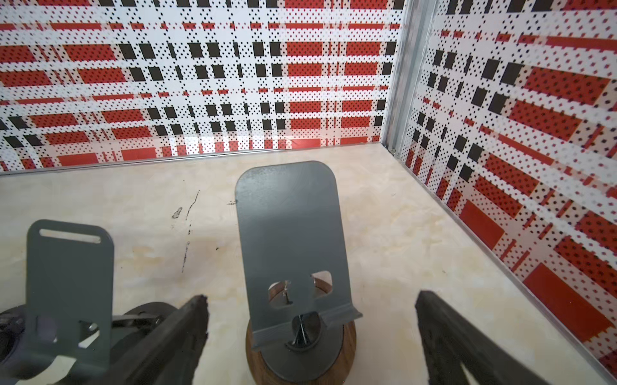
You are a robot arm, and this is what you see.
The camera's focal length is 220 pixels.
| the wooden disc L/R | right |
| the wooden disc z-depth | 17.2 cm |
